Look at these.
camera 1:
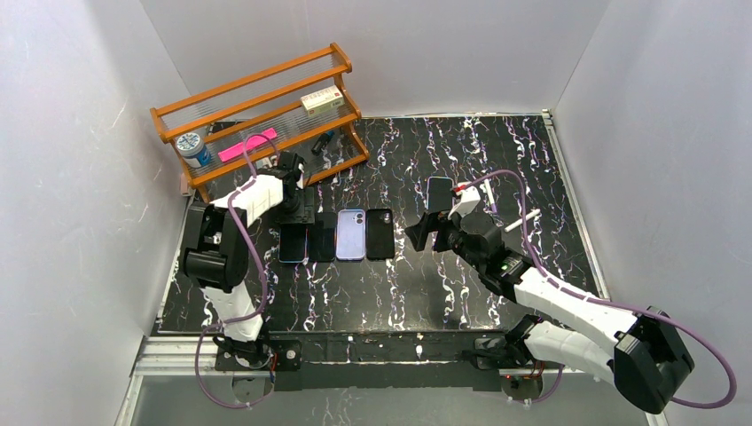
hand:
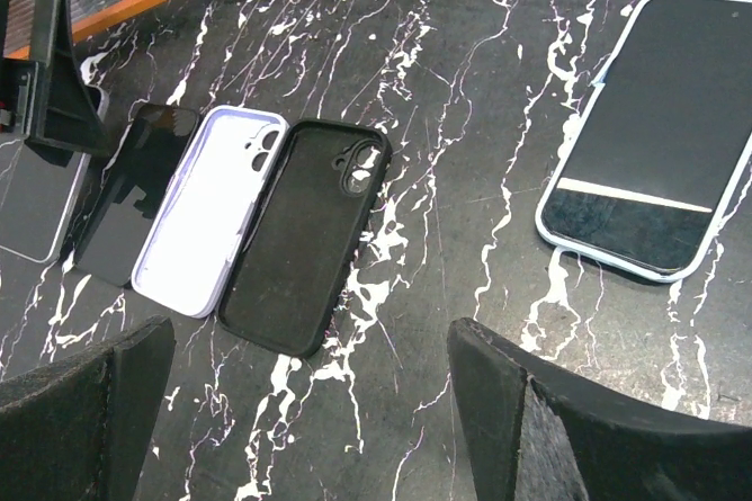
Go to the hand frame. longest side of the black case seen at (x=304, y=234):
15.3 centimeters
